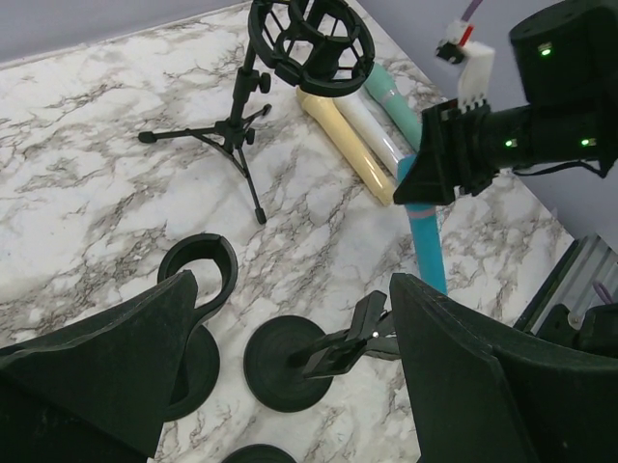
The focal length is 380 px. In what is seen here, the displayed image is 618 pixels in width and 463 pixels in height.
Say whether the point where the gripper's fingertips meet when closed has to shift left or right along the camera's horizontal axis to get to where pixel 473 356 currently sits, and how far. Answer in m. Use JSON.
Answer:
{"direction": "right", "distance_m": 0.040}

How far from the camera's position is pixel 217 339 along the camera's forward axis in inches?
17.10

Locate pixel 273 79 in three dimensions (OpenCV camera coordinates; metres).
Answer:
(-0.062, -0.257, 0.619)

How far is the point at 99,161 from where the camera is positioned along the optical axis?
0.470m

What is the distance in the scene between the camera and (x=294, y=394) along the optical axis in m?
0.428

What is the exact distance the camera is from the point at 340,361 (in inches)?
9.36

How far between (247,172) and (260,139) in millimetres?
84

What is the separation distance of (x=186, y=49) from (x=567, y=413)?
2.167 ft

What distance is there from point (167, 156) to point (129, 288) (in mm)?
184

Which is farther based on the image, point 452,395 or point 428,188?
point 428,188

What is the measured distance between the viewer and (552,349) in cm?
7.5

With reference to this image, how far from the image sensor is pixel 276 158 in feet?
1.833

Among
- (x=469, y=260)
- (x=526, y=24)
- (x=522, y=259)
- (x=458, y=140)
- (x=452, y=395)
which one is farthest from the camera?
(x=522, y=259)

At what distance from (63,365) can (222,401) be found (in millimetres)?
380

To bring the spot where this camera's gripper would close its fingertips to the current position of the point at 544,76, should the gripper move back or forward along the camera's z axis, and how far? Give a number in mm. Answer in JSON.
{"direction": "forward", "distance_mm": 138}

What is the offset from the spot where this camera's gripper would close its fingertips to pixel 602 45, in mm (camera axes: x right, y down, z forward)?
(209, -152, 113)

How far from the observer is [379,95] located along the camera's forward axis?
653 mm

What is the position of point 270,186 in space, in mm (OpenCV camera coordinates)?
(-58, -70, 537)

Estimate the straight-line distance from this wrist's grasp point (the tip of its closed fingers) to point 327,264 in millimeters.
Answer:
371

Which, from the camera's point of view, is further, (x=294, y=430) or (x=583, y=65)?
(x=294, y=430)

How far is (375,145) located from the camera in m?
0.605

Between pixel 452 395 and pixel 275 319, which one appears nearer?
pixel 452 395

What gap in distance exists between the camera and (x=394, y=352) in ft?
0.835

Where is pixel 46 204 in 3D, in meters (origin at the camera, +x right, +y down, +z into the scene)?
(-0.304, -0.037, 0.430)

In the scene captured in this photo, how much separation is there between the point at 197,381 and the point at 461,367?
374mm

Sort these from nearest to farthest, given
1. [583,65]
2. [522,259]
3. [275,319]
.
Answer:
[583,65], [275,319], [522,259]

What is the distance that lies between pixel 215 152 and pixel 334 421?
0.381m
